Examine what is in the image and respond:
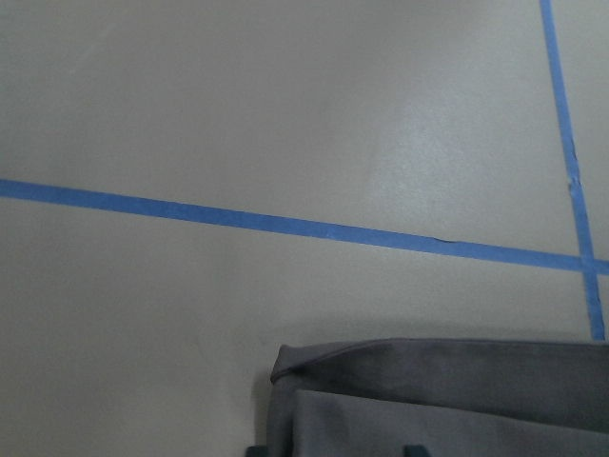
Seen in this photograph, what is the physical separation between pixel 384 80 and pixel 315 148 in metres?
0.076

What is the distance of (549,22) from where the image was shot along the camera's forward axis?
35.2 cm

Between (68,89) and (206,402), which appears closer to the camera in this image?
(206,402)

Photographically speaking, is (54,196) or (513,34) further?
(513,34)

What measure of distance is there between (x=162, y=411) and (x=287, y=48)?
237 millimetres

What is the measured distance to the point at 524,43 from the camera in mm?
339

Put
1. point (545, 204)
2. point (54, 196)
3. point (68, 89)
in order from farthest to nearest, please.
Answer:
point (545, 204)
point (68, 89)
point (54, 196)

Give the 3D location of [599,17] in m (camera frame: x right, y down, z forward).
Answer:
(0.245, -0.177, 0.364)

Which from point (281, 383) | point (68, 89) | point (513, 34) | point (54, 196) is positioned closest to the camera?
point (281, 383)

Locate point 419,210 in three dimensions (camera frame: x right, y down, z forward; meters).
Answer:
(0.071, -0.013, 0.274)

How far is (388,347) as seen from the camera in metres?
0.217

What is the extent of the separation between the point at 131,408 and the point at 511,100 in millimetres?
311

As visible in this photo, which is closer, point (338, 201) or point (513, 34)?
point (338, 201)

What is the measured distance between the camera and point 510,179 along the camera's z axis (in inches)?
11.55

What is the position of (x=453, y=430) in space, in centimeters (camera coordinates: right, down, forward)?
(7.5, 10.0, 22.2)

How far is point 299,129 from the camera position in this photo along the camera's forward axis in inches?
11.09

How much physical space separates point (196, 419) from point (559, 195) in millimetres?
263

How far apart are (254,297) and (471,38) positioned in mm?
254

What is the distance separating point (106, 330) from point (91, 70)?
0.529 feet

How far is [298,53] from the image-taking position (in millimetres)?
302

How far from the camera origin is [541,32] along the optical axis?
1.136ft

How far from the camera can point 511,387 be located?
236mm

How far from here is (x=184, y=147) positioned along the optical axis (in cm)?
26.5
